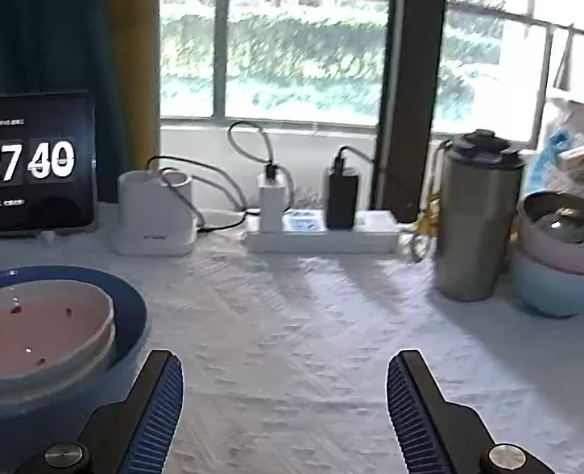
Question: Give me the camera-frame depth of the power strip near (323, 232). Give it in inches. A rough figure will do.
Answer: 23 inches

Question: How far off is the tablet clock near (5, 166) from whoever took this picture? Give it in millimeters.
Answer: 537 millimeters

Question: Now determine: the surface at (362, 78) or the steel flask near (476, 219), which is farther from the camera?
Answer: the surface at (362, 78)

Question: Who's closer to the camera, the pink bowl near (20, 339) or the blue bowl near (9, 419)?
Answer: the blue bowl

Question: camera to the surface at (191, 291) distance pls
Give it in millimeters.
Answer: 492 millimeters

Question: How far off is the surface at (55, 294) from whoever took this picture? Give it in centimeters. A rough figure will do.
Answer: 30 centimeters

